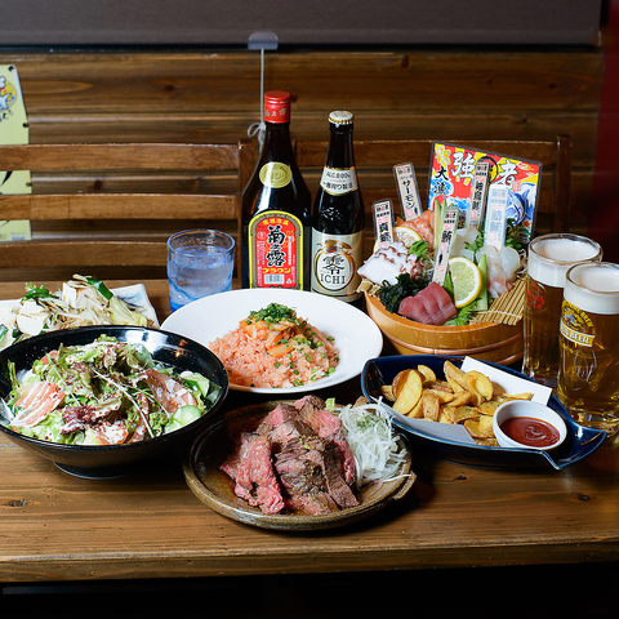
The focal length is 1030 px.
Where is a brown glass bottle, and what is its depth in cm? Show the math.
Pixel: (275, 209)
Edge pixels: (275, 286), (277, 90)
Size in the image = √((277 - 275)² + (286 - 90)²) = 196 px
Real size ≈ 26.9 cm
Distance = focal length · real size / size in the image = 1030 · 26.9 / 196 = 141.4 cm
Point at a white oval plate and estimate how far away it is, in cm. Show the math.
Pixel: (306, 304)
Edge pixels: (174, 312), (381, 343)
Size in the image = √((381 - 174)² + (343 - 312)²) = 209 px
Real size ≈ 27.7 cm
Distance = focal length · real size / size in the image = 1030 · 27.7 / 209 = 136.5 cm
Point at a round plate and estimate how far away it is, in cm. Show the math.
Pixel: (250, 515)
Edge pixels: (186, 458), (397, 499)
Size in the image = √((397 - 186)² + (499 - 458)²) = 215 px
Real size ≈ 22.6 cm
Distance = focal length · real size / size in the image = 1030 · 22.6 / 215 = 108.3 cm
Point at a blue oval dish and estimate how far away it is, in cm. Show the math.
Pixel: (480, 453)
Edge pixels: (361, 375), (580, 458)
Size in the image = √((580 - 361)² + (458 - 375)²) = 234 px
Real size ≈ 25.4 cm
Distance = focal length · real size / size in the image = 1030 · 25.4 / 234 = 111.8 cm
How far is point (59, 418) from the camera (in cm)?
110.0
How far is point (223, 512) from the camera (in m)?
1.045
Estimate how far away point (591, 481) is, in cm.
112.9
